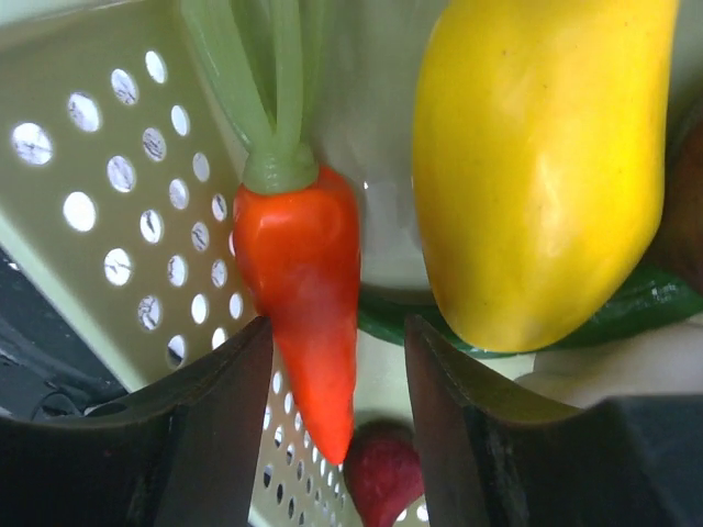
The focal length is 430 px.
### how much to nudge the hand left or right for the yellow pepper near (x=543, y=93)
4.3 centimetres to the right

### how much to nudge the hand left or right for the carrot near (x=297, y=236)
1.0 centimetres to the left

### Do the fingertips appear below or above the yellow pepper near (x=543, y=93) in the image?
below

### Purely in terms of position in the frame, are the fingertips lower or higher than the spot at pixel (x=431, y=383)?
higher

